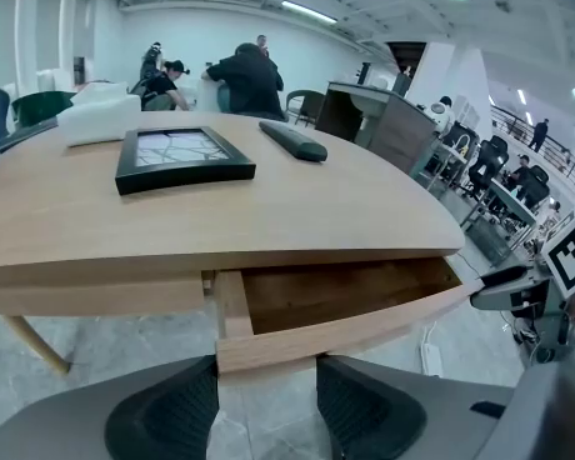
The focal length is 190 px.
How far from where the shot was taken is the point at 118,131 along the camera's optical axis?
0.586 feet

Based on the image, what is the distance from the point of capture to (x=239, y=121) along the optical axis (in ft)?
1.254

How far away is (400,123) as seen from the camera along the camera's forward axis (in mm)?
1011

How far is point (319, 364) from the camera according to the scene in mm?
81

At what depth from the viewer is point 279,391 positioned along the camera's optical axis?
36.1cm

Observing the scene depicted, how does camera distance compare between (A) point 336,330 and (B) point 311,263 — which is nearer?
(A) point 336,330

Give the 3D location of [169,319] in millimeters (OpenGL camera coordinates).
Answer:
(-321, -238, -415)

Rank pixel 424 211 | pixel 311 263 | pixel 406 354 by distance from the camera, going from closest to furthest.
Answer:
pixel 311 263 < pixel 424 211 < pixel 406 354

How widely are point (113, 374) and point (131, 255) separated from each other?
19.57 inches

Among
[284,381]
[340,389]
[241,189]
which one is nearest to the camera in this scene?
[340,389]

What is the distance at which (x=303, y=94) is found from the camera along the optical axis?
6.640ft

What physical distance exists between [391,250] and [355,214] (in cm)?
4.6

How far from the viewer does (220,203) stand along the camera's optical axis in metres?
0.127

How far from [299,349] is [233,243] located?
6.5 centimetres

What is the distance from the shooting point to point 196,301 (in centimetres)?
17.4

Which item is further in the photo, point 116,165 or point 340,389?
point 116,165

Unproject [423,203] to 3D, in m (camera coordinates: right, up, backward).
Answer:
(0.243, 0.055, -0.310)

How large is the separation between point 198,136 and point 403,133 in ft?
4.223

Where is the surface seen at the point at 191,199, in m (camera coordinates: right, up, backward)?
(-0.066, 0.023, -0.122)

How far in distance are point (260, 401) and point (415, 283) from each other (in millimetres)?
422

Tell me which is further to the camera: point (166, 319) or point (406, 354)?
point (406, 354)

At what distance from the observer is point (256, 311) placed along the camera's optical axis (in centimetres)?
13.6

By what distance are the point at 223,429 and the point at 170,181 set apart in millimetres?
491
